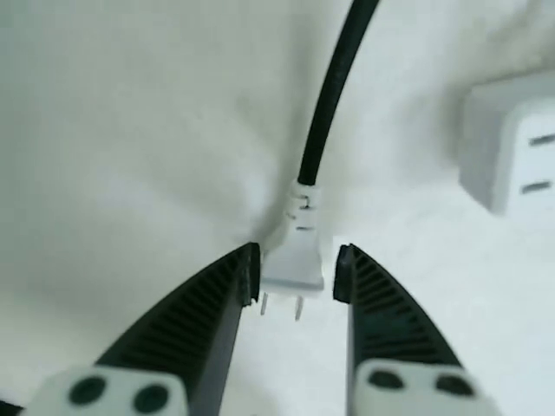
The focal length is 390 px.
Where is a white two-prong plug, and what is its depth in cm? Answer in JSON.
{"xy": [293, 250], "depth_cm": 12.3}
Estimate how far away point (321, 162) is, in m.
0.12
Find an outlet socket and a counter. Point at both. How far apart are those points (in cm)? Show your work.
Outlet socket: at (512, 143), depth ~ 9.0 cm
Counter: at (114, 129), depth ~ 11.3 cm
Difference across the image ~ 10.2 cm
Depth difference = 11.3 - 9.0 = 2.3 cm
Total distance = sqrt(difference across the image**2 + depth difference**2) = sqrt(10.2**2 + 2.3**2) = 10.5 cm
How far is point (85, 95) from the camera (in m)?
0.11
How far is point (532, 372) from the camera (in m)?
0.17
